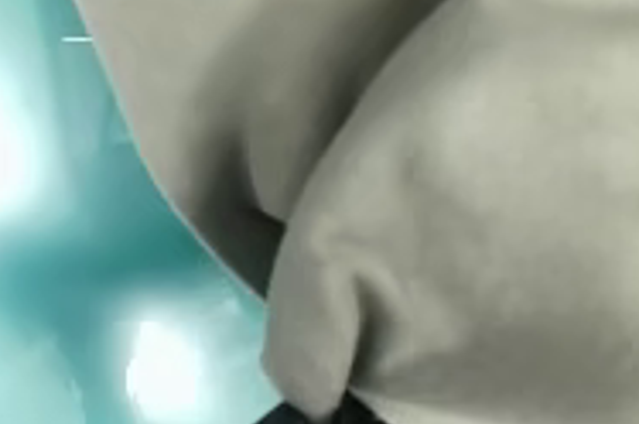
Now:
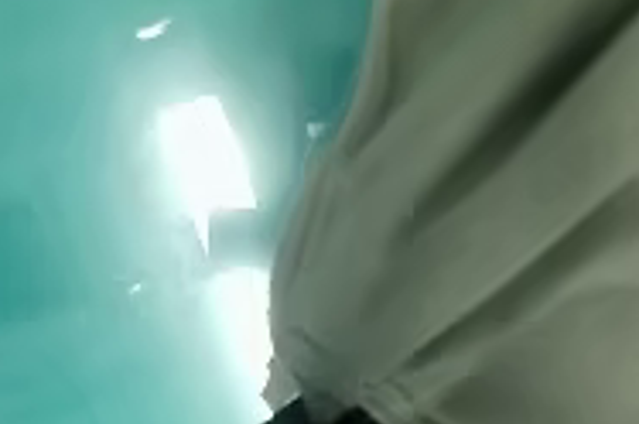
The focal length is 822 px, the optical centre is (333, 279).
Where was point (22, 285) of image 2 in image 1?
out of view
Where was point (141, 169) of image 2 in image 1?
out of view
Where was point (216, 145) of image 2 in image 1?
out of view
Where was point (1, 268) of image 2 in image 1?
out of view
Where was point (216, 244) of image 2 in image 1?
out of view
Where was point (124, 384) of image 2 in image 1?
out of view
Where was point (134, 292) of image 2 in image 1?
out of view
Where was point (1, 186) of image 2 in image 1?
out of view
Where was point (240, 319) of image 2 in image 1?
out of view
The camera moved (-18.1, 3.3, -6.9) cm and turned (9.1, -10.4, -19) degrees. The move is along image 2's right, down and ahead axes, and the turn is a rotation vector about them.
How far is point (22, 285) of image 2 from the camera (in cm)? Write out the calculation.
Match in image 1: out of view, so can't triangulate
Depth by eye ≈ 26.9 cm
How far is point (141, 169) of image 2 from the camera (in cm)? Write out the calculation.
Match in image 1: out of view, so can't triangulate
Depth by eye ≈ 26.1 cm
